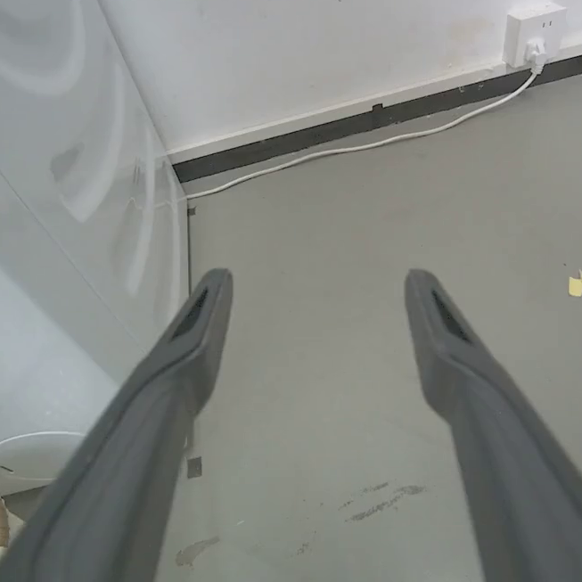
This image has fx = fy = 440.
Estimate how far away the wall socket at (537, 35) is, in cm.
80.9
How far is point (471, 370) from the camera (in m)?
0.081
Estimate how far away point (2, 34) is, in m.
0.316
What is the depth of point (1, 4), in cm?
32.7
